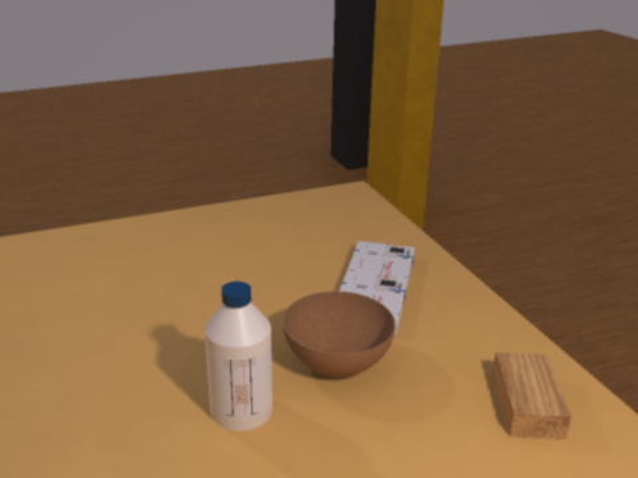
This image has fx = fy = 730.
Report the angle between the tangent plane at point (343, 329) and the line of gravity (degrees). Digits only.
42
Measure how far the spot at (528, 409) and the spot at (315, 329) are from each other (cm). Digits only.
26.1
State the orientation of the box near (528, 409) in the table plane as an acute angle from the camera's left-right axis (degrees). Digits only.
88
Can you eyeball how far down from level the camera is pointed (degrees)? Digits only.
28
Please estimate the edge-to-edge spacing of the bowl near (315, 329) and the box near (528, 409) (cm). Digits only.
11.5
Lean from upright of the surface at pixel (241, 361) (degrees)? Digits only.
0
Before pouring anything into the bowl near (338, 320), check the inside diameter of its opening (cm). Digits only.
12.5
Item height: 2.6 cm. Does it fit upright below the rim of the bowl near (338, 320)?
yes
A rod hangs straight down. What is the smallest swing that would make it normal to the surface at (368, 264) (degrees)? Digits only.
0
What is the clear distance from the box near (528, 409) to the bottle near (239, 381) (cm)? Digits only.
24.7
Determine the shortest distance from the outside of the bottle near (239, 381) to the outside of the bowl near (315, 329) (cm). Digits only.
3.8
